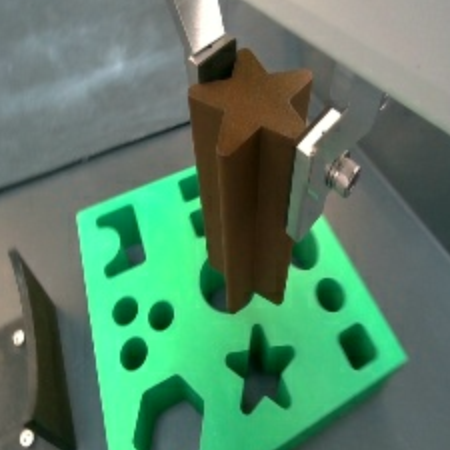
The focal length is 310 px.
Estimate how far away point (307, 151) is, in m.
0.11
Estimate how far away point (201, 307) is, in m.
0.27
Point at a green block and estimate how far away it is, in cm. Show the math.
Location: (161, 345)
Opposite edges: (94, 347), (377, 307)
Size in the image = sqrt((377 - 94)^2 + (347 - 307)^2) = 286 px
Actual size ≈ 24.0 cm
Distance from the camera = focal length * actual size / size in the image = 310 * 24.0 / 286 = 26.0 cm
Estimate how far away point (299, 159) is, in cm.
11.1
